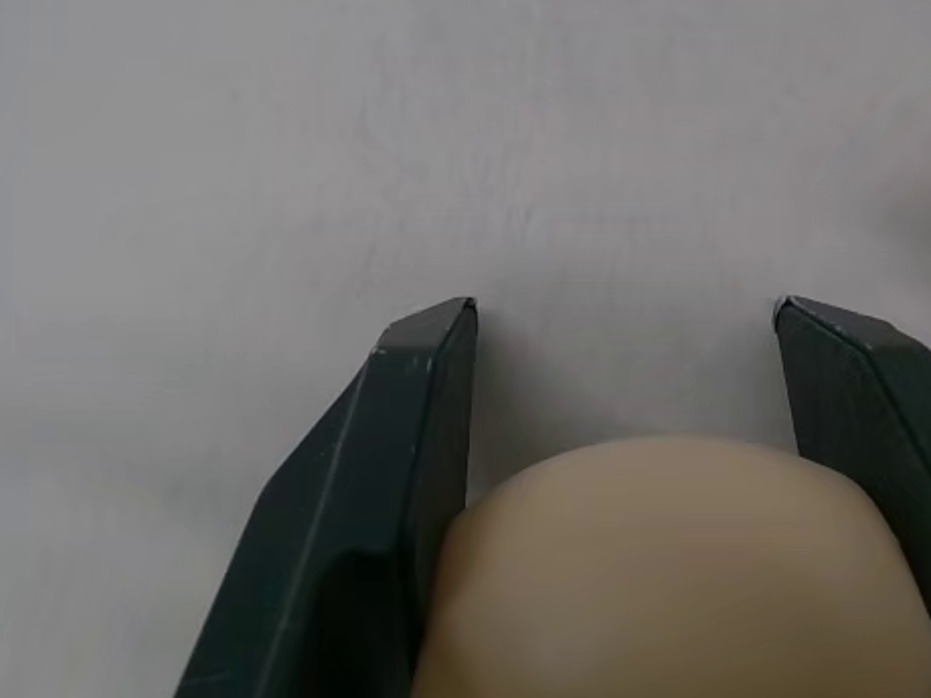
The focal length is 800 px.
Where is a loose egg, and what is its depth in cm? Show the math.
Position in the image: (670, 583)
Opposite edges: (436, 592), (915, 585)
Size in the image = √((915 - 436)² + (592 - 585)²) = 479 px
Actual size ≈ 3.9 cm
Distance = focal length × actual size / size in the image = 800 × 3.9 / 479 = 6.5 cm
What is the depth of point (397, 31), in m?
0.133
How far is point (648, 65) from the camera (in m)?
0.127
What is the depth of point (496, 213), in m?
0.116
